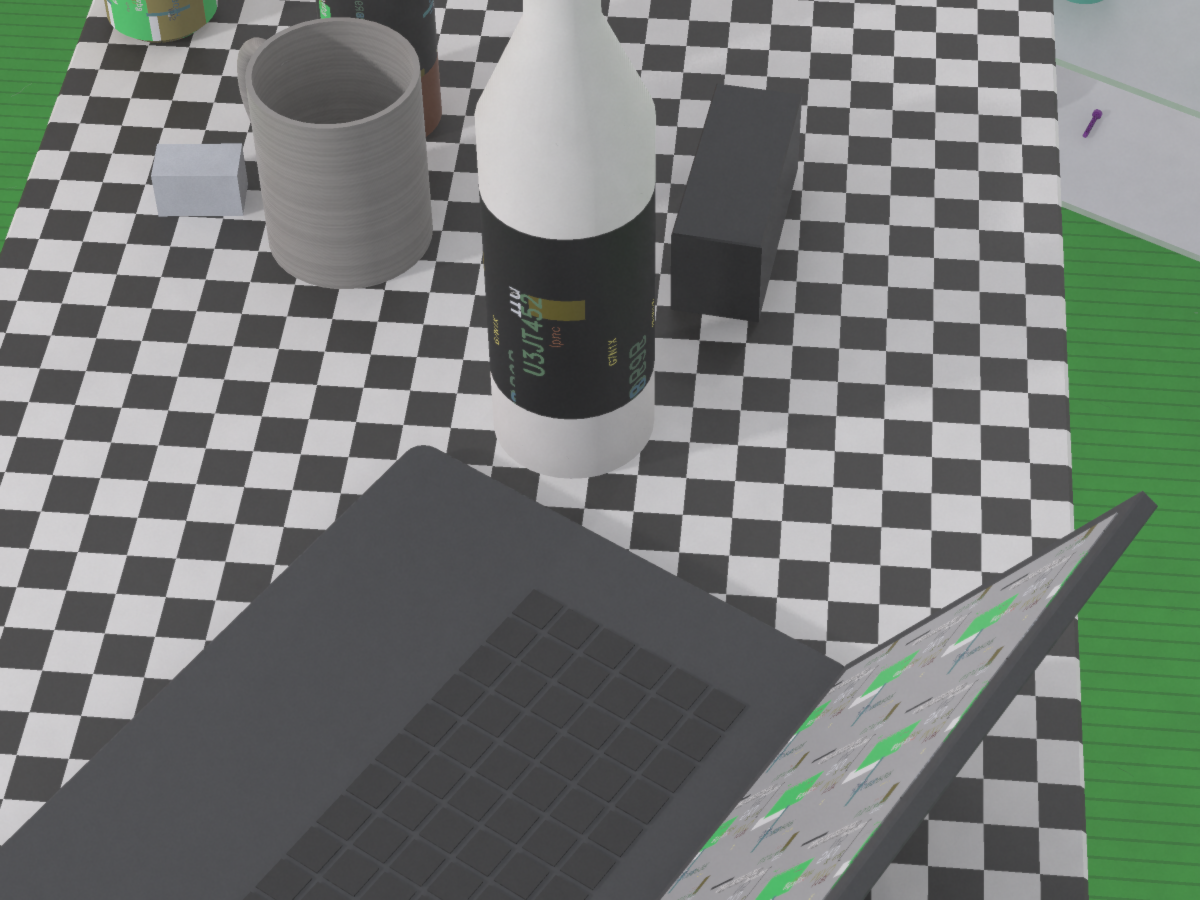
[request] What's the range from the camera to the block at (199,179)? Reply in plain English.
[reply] The range from the camera to the block at (199,179) is 1.30 m.
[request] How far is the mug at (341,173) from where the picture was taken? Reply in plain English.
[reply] The distance between the lens and the mug at (341,173) is 1.22 m.
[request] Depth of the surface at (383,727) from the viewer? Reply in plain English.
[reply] The surface at (383,727) appears at a camera distance of 1.08 m.
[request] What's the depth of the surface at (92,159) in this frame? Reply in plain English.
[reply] The distance between the lens and the surface at (92,159) is 1.35 m.
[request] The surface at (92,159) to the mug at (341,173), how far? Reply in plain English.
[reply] The vector from the surface at (92,159) to the mug at (341,173) has a length of 0.19 m.
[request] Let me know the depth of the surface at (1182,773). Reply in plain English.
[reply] The distance between the lens and the surface at (1182,773) is 2.03 m.
